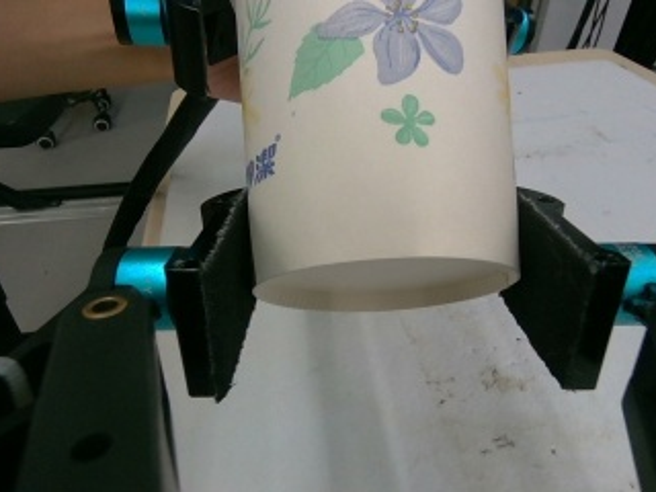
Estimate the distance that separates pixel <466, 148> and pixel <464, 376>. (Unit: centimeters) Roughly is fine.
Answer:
17 centimeters
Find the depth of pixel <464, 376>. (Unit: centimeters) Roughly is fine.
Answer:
22 centimeters
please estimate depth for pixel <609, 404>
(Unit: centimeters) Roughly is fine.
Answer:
20 centimeters
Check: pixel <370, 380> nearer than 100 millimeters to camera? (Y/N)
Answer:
N
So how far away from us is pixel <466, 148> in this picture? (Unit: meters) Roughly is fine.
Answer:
0.07 meters
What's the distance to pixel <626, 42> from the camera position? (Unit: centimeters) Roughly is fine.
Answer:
118 centimeters
